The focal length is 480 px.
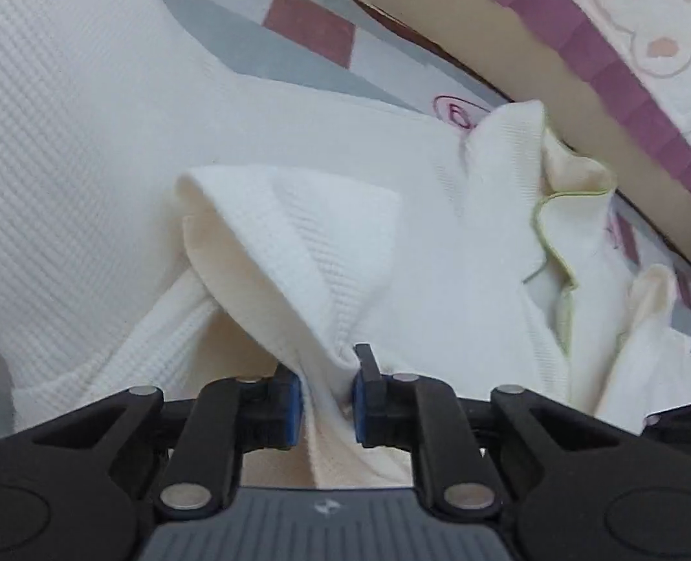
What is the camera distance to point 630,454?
0.067 meters

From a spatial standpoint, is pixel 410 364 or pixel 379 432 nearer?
pixel 379 432

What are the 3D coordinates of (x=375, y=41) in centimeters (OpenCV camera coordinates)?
(2.6, -18.9, 35.2)

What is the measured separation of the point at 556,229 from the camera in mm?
356

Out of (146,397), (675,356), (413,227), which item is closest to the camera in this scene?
(146,397)

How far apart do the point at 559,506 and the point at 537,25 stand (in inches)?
16.65

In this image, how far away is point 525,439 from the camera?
0.077 m

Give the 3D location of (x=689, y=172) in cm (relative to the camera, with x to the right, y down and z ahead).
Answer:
(42.3, -12.3, 47.1)

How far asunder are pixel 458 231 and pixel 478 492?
0.238 metres

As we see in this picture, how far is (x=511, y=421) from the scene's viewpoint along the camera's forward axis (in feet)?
0.273

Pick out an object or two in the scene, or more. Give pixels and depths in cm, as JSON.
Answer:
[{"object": "checked sheet", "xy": [311, 16], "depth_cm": 31.8}]

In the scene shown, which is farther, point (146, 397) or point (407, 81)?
point (407, 81)

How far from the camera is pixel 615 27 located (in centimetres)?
34.9

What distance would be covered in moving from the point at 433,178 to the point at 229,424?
0.244 m

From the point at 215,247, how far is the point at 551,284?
279mm

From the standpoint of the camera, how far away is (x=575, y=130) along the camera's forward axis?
1.523 ft

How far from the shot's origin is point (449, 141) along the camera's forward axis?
1.064 ft

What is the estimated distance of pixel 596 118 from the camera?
0.445 meters
